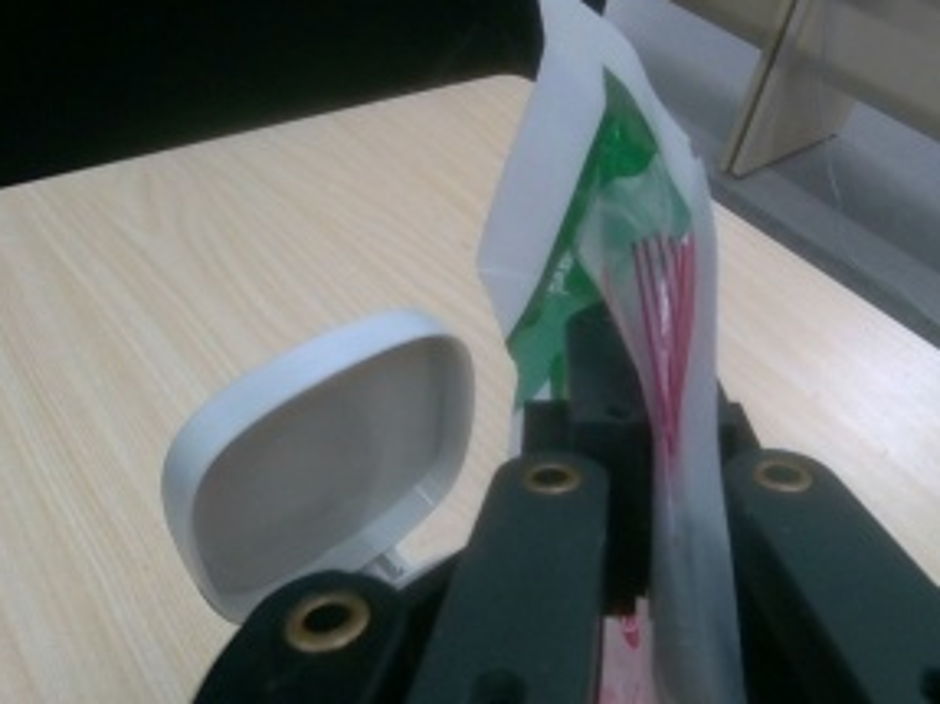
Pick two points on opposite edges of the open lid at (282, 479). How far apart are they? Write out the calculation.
True size: about 7.4 cm
Edge pixels: (170, 536), (472, 385)
Size in the image = sqrt((472 - 170)^2 + (536 - 385)^2) = 338 px
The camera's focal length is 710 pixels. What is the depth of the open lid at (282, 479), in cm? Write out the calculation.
Distance = focal length * true size / size in the image = 710 * 7.4 / 338 = 15.5 cm
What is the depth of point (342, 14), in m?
1.018
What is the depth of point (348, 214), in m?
0.462
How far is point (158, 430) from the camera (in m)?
0.325
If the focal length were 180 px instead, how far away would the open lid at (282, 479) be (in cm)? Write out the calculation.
Distance = focal length * true size / size in the image = 180 * 7.4 / 338 = 3.9 cm
